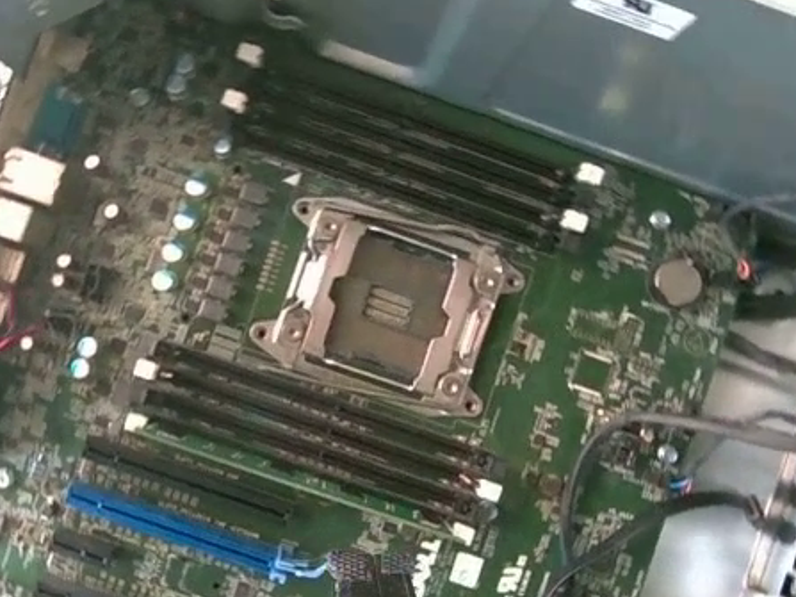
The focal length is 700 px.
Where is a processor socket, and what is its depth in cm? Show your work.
Position in the image: (392, 294)
Opposite edges: (296, 274), (482, 335)
Apparent size = sqrt((482 - 296)^2 + (335 - 274)^2) = 196 px
Real size: about 8.2 cm
Depth = focal length * real size / apparent size = 700 * 8.2 / 196 = 29.3 cm
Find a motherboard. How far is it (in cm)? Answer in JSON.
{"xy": [348, 309], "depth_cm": 29.6}
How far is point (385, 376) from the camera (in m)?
0.295
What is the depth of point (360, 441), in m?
0.293
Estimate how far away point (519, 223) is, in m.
0.300
